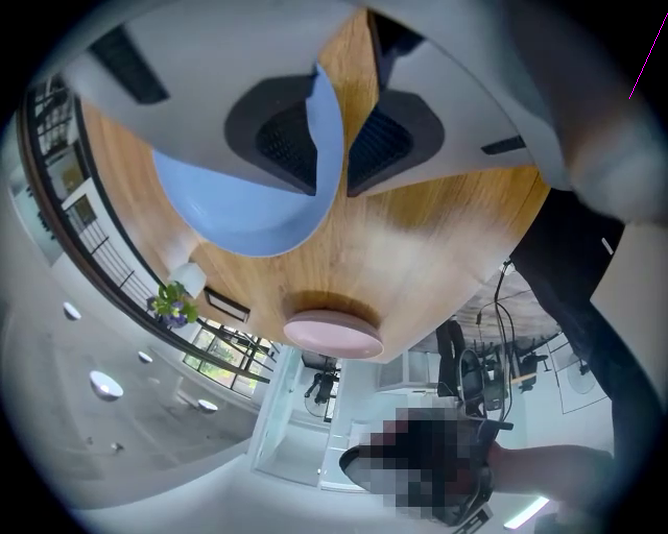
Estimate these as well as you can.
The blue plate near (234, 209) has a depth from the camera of 18.5 cm.
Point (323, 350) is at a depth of 45.9 cm.
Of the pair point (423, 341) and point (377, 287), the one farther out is point (423, 341).
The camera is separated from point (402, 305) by 27.8 cm.
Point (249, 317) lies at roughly 47.1 cm from the camera.
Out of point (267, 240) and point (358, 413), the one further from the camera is point (358, 413).
